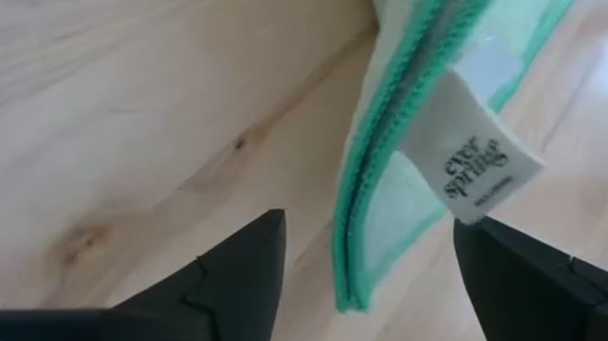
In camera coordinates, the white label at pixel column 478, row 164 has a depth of 0.080 m.
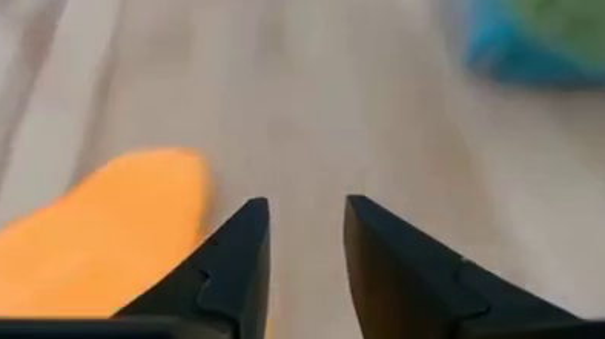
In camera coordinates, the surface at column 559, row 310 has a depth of 0.065 m.
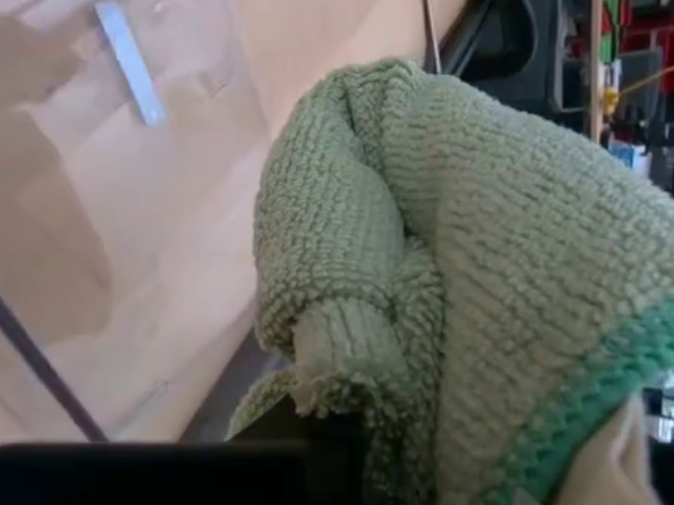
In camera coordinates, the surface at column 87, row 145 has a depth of 0.162 m.
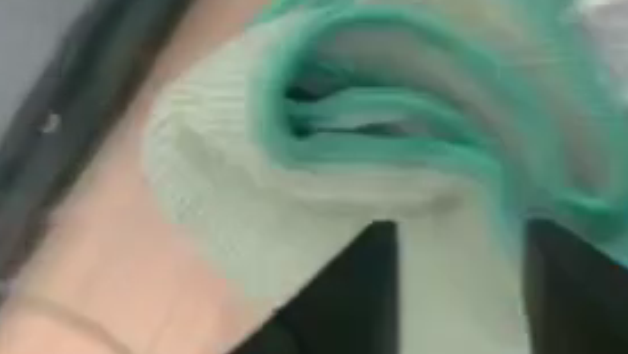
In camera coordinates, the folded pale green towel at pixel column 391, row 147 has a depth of 0.124 m.
